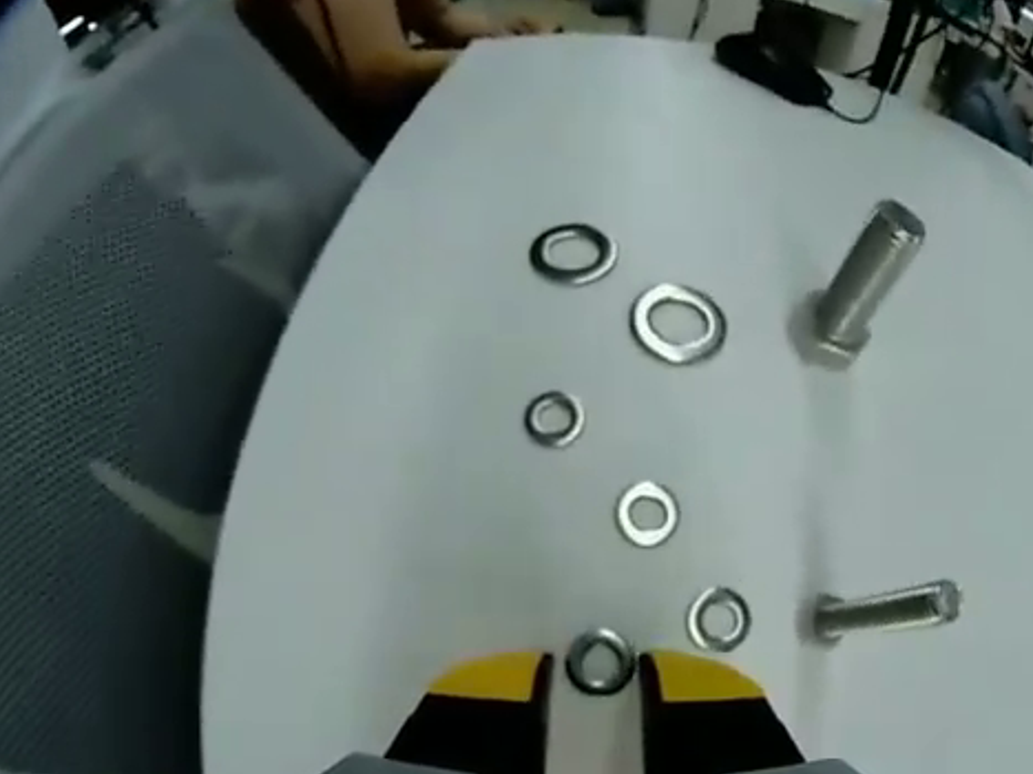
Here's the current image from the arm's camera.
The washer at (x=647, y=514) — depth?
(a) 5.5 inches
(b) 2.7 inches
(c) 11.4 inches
a
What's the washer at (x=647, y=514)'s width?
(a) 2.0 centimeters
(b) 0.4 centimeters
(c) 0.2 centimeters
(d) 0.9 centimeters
a
